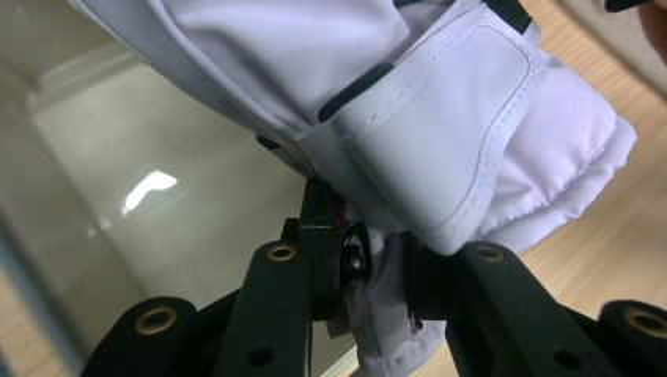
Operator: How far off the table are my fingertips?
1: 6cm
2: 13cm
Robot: 2
